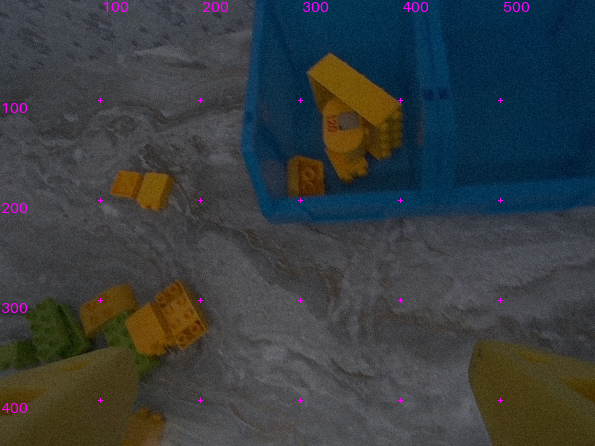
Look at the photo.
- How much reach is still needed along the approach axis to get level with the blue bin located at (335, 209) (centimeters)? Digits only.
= 23.1
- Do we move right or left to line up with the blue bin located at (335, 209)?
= right
